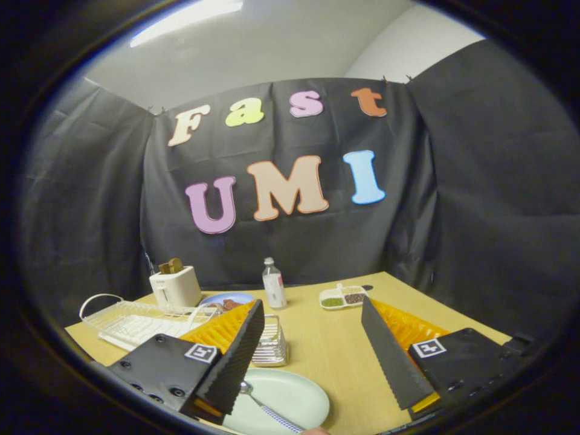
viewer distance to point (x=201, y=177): 38.7 inches
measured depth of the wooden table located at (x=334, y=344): 12.9 inches
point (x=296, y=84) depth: 39.2 inches
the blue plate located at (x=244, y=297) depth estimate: 25.8 inches
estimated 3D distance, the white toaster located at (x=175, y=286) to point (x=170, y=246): 20.5 inches
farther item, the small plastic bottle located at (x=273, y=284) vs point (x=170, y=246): point (x=170, y=246)
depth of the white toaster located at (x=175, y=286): 20.9 inches
